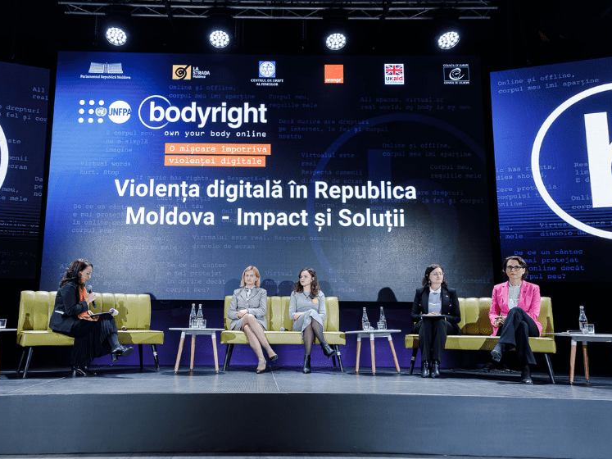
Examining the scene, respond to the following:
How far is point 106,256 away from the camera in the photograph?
4801mm

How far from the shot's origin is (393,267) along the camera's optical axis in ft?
16.7

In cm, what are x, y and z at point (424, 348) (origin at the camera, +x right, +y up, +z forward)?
(99, -101, 412)

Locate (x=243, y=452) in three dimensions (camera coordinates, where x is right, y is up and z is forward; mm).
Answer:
(-355, -1265, 2683)

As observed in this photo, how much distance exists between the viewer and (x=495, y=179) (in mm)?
5439

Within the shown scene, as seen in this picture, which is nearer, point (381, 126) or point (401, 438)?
point (401, 438)

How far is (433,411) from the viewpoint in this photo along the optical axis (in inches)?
109

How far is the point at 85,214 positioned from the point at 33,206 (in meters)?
0.57

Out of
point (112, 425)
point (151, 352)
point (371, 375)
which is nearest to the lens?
point (112, 425)

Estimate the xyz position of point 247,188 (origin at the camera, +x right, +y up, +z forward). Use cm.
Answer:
(-63, 44, 508)

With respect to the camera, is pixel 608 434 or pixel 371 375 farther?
pixel 371 375

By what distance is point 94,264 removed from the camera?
476 centimetres

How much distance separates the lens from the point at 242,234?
5.01 m

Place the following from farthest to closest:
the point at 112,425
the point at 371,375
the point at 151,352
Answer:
the point at 151,352 > the point at 371,375 > the point at 112,425

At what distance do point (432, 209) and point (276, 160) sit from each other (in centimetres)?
175

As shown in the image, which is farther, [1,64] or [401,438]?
[1,64]

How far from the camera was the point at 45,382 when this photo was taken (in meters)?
3.34

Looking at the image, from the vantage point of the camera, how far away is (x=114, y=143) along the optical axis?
4994 mm

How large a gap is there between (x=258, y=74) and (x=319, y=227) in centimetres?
187

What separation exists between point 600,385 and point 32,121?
578cm

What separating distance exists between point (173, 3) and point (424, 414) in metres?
4.84

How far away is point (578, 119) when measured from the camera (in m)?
5.24

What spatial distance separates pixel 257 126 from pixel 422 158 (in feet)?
5.99
